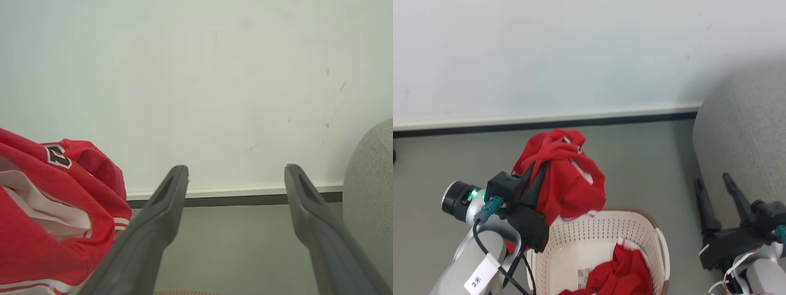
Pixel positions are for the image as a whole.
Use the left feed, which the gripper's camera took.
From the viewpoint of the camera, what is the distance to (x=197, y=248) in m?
0.660

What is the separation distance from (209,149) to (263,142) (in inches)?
5.94

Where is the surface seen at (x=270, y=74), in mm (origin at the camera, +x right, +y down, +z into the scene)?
(163, -163, 523)

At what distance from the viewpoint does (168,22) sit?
1.771ft

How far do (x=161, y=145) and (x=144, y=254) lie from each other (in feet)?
2.123

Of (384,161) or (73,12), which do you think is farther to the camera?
(73,12)

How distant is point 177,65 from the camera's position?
582 mm

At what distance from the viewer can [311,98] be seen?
0.517m

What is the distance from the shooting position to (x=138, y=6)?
1.783ft

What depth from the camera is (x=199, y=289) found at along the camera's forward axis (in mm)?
555

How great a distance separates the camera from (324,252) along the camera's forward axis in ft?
0.198

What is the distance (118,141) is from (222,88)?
0.352 metres

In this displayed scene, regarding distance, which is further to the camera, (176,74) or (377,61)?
(176,74)

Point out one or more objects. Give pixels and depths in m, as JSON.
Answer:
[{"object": "held garment", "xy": [1, 216], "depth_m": 0.191}]

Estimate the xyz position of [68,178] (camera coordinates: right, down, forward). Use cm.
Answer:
(-11.2, 2.8, 23.5)

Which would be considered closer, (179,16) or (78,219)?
(78,219)

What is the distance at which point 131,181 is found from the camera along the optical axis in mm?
812

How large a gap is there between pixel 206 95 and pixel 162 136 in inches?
6.96
